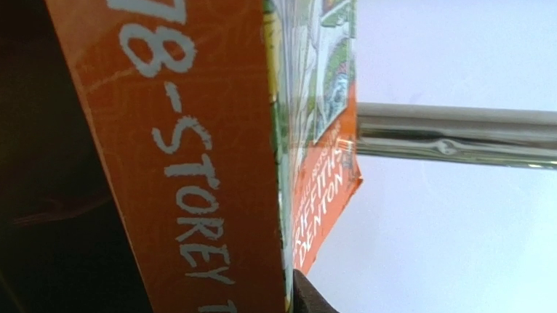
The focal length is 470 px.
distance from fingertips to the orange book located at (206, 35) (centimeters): 10
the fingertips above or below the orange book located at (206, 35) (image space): below
